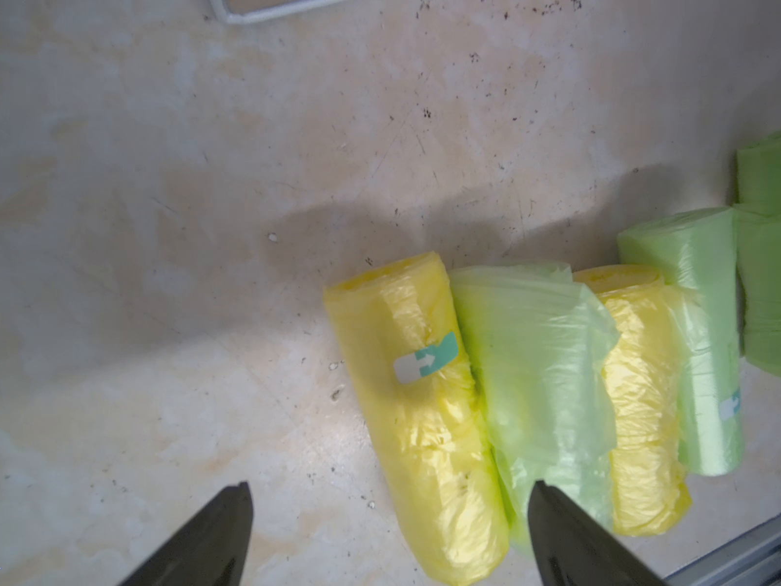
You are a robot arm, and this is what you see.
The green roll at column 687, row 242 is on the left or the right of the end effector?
right
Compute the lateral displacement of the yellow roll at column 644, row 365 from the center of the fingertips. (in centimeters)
right by 12 centimeters
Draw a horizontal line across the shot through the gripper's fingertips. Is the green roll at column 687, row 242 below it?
no
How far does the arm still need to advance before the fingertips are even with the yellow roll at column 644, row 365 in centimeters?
6 centimeters
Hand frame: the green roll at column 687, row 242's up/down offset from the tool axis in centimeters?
up by 5 centimeters
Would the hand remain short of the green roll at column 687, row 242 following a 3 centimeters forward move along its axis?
yes
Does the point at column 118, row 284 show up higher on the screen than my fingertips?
yes
